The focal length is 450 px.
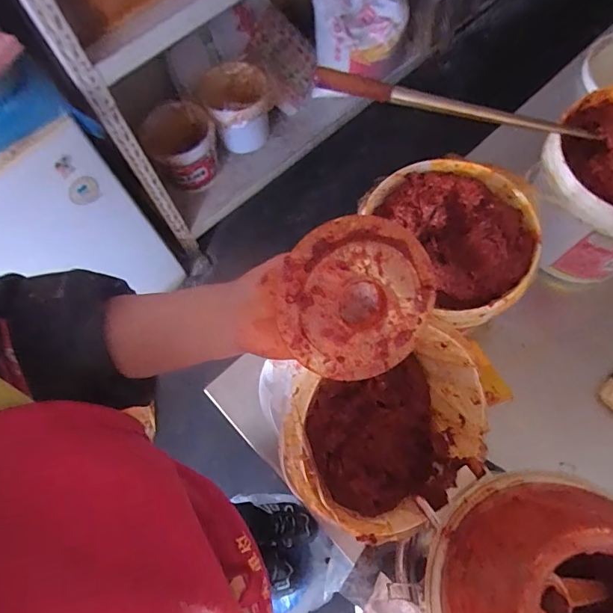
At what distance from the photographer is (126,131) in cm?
122.9

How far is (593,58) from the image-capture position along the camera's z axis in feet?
3.50

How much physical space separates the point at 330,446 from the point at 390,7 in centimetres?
179.7

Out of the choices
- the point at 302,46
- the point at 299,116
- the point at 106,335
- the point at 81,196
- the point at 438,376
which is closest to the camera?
the point at 106,335

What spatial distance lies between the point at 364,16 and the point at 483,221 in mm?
1490

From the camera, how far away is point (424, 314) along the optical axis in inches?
12.70

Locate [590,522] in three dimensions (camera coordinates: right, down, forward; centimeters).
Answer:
(20.6, 15.8, 31.5)

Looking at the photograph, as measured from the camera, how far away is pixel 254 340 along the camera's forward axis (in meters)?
0.33

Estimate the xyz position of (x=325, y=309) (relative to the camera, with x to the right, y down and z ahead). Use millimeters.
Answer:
(13, 2, 291)

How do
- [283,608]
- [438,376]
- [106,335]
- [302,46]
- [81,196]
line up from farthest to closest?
1. [302,46]
2. [81,196]
3. [283,608]
4. [438,376]
5. [106,335]

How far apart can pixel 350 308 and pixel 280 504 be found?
97.5 centimetres

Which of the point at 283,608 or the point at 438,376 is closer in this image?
the point at 438,376

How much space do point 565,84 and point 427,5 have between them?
47.87 inches

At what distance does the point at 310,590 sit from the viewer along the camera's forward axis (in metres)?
1.07

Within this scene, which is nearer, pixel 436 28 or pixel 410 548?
pixel 410 548

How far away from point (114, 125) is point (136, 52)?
195 mm

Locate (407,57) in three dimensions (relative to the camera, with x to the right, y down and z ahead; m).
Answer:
(0.474, -1.163, 2.139)

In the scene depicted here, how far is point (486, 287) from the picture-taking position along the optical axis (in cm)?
57.1

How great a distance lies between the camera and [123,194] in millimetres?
1261

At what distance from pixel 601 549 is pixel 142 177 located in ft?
4.59

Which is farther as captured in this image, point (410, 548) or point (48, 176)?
point (48, 176)

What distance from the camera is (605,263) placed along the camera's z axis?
0.72 m

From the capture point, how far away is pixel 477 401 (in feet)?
1.71
